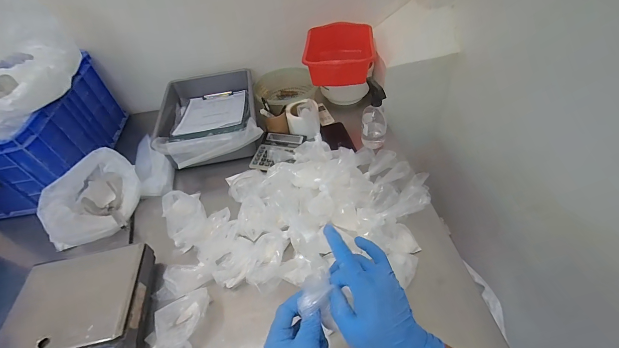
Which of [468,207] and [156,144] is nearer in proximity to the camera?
[156,144]

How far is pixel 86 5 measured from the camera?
3.118 ft

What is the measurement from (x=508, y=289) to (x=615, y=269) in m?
0.34

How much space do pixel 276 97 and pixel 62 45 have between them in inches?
25.70

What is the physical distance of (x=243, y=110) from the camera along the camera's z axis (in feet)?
3.24

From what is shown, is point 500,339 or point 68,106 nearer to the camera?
point 500,339

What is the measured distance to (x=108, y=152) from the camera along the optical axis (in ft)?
2.62

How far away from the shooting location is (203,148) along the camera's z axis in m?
0.82

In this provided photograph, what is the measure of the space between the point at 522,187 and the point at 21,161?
4.218 ft

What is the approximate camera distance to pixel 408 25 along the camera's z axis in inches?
40.56

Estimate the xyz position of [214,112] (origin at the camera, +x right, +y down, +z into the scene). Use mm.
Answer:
(-330, -214, 1005)

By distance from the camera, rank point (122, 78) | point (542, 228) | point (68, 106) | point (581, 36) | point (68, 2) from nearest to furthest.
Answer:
1. point (581, 36)
2. point (542, 228)
3. point (68, 106)
4. point (68, 2)
5. point (122, 78)

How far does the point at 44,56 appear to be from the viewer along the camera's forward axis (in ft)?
2.41

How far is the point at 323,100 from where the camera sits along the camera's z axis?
1123 millimetres

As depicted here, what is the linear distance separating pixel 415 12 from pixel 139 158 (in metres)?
1.04

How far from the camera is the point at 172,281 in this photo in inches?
23.96

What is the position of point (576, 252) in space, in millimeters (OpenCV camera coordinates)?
(604, 179, 651)

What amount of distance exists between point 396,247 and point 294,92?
750 millimetres

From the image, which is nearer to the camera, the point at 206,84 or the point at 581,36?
the point at 581,36

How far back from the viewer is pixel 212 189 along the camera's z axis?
0.97 meters

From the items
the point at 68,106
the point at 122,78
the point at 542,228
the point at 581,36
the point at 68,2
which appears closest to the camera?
the point at 581,36

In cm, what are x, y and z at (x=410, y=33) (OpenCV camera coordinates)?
(36.1, -50.5, 103.3)

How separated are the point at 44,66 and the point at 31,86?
5.8cm
